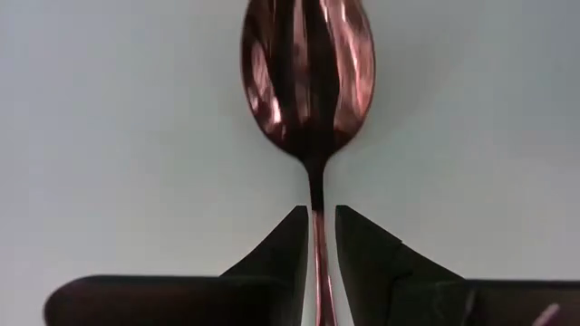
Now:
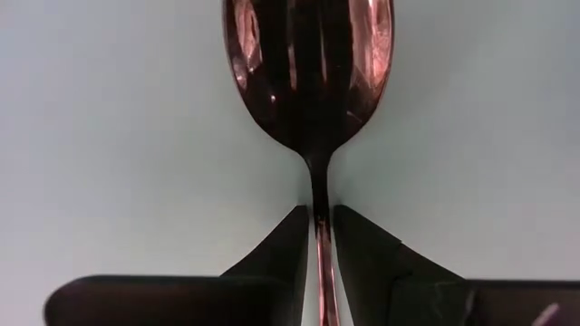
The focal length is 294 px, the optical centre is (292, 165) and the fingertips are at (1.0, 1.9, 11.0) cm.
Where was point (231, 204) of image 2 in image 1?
[235, 204]
